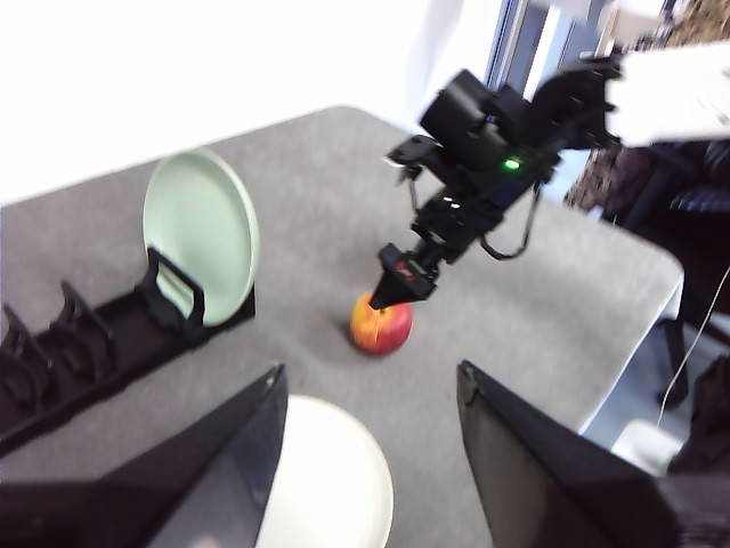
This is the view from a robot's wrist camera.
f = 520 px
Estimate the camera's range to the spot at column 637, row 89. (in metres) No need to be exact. 0.38 metres
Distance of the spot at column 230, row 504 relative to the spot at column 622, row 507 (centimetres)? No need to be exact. 6 centimetres
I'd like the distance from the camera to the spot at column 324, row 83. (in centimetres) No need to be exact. 113 centimetres
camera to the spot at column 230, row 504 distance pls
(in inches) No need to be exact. 4 inches
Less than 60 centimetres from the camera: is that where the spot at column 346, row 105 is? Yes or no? no
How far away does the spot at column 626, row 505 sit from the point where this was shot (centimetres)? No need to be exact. 6 centimetres
